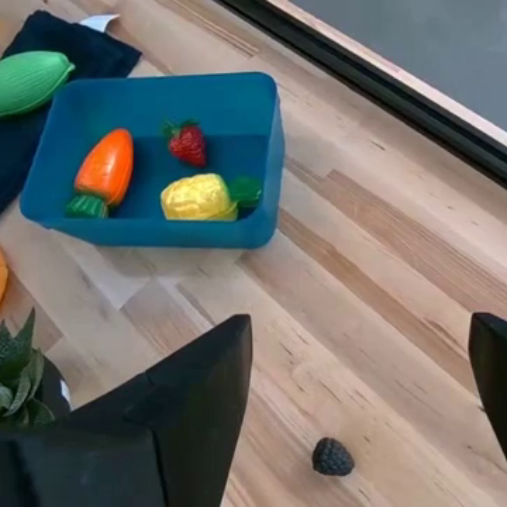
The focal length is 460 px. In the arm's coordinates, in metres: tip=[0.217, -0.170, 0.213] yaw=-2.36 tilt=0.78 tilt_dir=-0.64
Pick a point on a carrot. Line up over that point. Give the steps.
Carrot: pixel (106, 171)
Spot straight below the gripper: (386, 408)
Error right in the image ≈ -0.217 m
Error up in the image ≈ 0.183 m
Image right, in the arm's axes = (cos(yaw), sin(yaw)) = (cos(-2.36), sin(-2.36)) = (-0.710, -0.704)
Image up, in the arm's axes = (-sin(yaw), cos(yaw)) = (0.704, -0.710)
Move = error right × image right + error up × image up = -0.217 × (-0.710, -0.704) + 0.183 × (0.704, -0.710) = (0.283, 0.023) m
New position = tip + move = (0.217, -0.170) + (0.283, 0.023) = (0.500, -0.147) m
Distance to move = √(0.283² + 0.023²) = 0.284 m
Lined up before the move (within 0.02 m)? 0.284 ≥ 0.02, so no
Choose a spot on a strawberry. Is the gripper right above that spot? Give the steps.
Strawberry: pixel (188, 135)
Spot straight below the gripper: (386, 408)
Error right in the image ≈ -0.151 m
Error up in the image ≈ 0.214 m
Image right, in the arm's axes = (cos(yaw), sin(yaw)) = (cos(-2.36), sin(-2.36)) = (-0.710, -0.704)
Image up, in the arm's axes = (-sin(yaw), cos(yaw)) = (0.704, -0.710)
Move = error right × image right + error up × image up = -0.151 × (-0.710, -0.704) + 0.214 × (0.704, -0.710) = (0.258, -0.046) m
New position = tip + move = (0.217, -0.170) + (0.258, -0.046) = (0.475, -0.216) m
Distance to move = √(0.258² + (-0.046)²) = 0.262 m
Lined up (within 0.02 m)? 0.262 ≥ 0.02, so no
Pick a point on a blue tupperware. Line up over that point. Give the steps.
Blue tupperware: pixel (231, 100)
Spot straight below the gripper: (386, 408)
Error right in the image ≈ -0.112 m
Error up in the image ≈ 0.235 m
Image right, in the arm's axes = (cos(yaw), sin(yaw)) = (cos(-2.36), sin(-2.36)) = (-0.710, -0.704)
Image up, in the arm's axes = (-sin(yaw), cos(yaw)) = (0.704, -0.710)
Move = error right × image right + error up × image up = -0.112 × (-0.710, -0.704) + 0.235 × (0.704, -0.710) = (0.245, -0.088) m
New position = tip + move = (0.217, -0.170) + (0.245, -0.088) = (0.462, -0.258) m
Distance to move = √(0.245² + (-0.088)²) = 0.260 m
Lined up before the move (within 0.02 m)? 0.260 ≥ 0.02, so no
